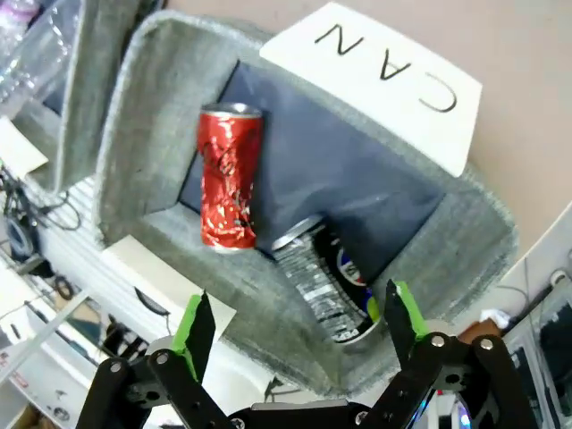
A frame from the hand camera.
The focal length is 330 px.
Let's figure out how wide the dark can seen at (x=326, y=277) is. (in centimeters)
About 5.5 centimeters.
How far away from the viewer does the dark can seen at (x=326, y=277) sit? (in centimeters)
Close to 27.9 centimeters.
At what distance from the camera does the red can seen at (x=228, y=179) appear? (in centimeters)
Approximately 25.3 centimeters.
